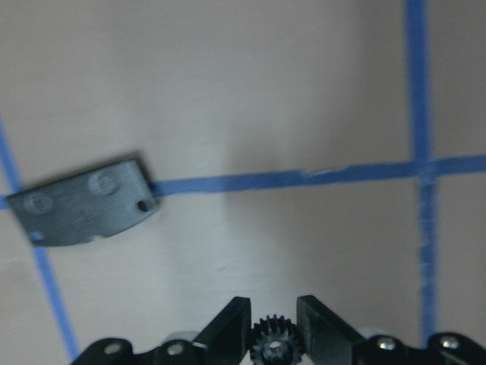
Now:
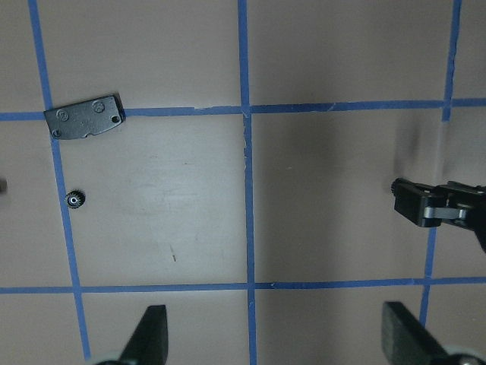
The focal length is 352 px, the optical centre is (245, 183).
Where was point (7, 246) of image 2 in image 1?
out of view
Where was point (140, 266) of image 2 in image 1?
out of view
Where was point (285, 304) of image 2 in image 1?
out of view
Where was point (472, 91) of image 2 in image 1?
out of view
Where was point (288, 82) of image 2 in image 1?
out of view
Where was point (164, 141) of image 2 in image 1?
[248, 237]
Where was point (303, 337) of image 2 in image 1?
out of view
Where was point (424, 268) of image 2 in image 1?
out of view
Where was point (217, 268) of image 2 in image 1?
out of view
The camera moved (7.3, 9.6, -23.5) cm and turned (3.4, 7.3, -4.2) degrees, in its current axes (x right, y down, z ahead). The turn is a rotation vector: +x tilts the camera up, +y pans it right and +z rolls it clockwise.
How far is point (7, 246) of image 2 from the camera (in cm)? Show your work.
Same point in image 1: out of view, so can't triangulate
Estimated depth: about 47.4 cm
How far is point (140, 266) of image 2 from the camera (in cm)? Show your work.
Same point in image 1: out of view, so can't triangulate
Estimated depth: about 48.0 cm
